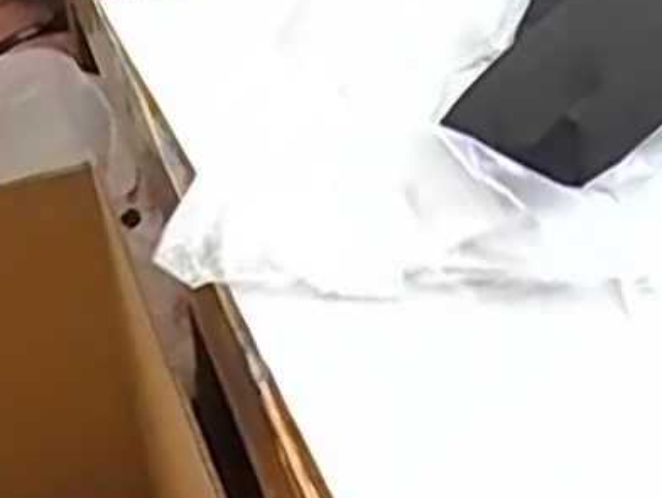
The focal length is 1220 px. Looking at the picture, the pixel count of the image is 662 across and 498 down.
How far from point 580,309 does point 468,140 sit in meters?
0.102

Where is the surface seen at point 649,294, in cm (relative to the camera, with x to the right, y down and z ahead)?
(15.9, 2.3, 62.5)

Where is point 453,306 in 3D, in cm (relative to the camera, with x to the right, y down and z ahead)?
(6.2, 2.9, 63.1)

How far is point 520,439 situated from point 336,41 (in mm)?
275

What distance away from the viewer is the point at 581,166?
0.629 meters

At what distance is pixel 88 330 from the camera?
1054 millimetres

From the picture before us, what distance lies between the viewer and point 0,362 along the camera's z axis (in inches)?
42.07

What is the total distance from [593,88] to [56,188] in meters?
0.493

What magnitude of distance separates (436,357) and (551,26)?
20.1 cm

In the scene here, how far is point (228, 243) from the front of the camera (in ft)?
2.162

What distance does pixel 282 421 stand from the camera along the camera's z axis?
0.586 metres

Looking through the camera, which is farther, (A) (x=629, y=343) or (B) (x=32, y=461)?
(B) (x=32, y=461)

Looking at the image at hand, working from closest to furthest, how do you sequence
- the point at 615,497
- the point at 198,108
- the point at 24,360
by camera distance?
the point at 615,497 → the point at 198,108 → the point at 24,360

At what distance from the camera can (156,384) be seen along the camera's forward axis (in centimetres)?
112.4

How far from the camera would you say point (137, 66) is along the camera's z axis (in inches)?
31.43

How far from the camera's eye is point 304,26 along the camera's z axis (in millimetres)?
751

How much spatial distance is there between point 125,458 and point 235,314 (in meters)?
0.594

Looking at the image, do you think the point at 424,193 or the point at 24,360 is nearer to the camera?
the point at 424,193

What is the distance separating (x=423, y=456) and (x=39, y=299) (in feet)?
1.768

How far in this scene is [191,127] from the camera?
733mm

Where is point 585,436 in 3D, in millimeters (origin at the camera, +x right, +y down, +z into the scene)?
(119, 88, 585)

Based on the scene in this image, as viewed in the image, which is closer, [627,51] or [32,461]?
[627,51]

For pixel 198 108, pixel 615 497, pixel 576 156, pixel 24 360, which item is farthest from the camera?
pixel 24 360
